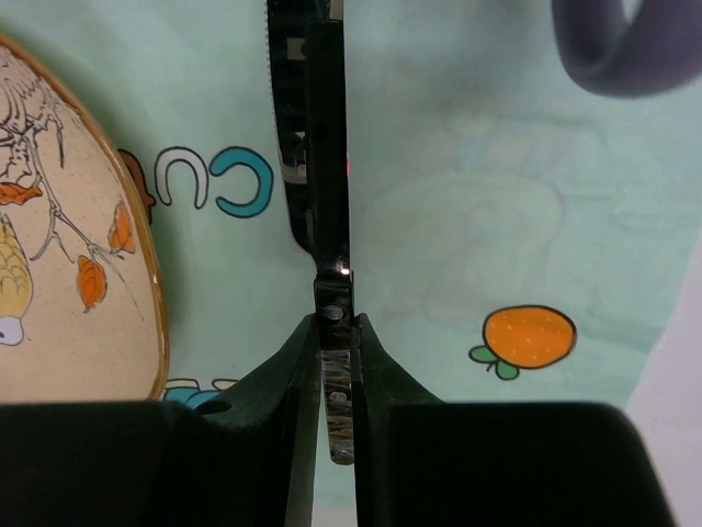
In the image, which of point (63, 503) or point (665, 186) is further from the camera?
point (665, 186)

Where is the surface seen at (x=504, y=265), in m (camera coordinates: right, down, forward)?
(0.056, -0.001, 0.161)

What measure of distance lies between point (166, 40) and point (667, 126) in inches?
6.36

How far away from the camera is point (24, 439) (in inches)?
1.26

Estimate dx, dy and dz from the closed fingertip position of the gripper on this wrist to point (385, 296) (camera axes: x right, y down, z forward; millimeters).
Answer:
(18, -7, 25)

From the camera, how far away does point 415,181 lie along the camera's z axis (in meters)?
0.151

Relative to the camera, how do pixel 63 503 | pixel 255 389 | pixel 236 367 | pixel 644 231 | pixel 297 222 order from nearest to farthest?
pixel 63 503 → pixel 255 389 → pixel 297 222 → pixel 644 231 → pixel 236 367

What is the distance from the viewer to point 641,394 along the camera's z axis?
0.179 meters

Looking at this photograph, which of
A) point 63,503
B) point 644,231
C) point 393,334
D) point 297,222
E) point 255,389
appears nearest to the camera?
point 63,503

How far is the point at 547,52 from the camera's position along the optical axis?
0.128 m

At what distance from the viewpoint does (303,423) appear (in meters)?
0.087

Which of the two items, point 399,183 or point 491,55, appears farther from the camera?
point 399,183

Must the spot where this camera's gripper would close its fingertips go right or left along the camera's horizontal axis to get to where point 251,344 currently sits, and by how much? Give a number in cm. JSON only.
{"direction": "left", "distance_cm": 4.0}

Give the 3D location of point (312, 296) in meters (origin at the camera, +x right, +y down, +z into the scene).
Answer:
(-0.017, 0.012, 0.178)

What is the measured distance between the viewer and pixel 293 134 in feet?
0.367

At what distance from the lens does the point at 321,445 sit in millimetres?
217

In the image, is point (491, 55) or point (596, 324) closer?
point (491, 55)

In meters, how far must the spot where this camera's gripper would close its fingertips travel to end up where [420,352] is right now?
0.052

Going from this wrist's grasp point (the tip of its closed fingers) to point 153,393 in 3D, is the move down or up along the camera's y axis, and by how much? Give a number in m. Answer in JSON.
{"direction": "down", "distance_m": 0.035}

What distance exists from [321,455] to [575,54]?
0.202 m

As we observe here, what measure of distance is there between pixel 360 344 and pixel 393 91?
8.1cm

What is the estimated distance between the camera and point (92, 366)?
0.659ft

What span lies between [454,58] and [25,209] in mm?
170

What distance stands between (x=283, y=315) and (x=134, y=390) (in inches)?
3.07

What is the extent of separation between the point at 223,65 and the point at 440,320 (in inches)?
4.81

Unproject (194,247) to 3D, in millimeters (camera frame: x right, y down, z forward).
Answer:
(-64, -8, 175)

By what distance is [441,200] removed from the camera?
6.02 inches
